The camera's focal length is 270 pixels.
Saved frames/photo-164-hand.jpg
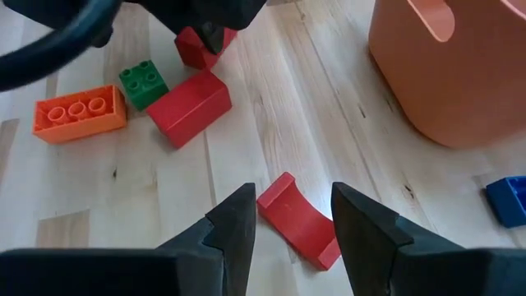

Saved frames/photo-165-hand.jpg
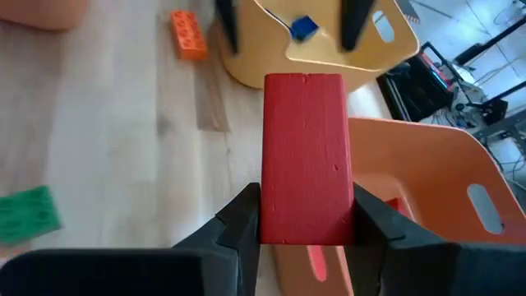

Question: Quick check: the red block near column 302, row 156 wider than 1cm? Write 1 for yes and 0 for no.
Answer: 1

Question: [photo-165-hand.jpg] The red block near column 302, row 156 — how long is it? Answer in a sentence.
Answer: At its longest, the red block near column 302, row 156 measures roughly 5.9cm.

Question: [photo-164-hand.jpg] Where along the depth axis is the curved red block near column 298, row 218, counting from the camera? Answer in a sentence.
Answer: The estimated depth of the curved red block near column 298, row 218 from the camera is 18.7cm.

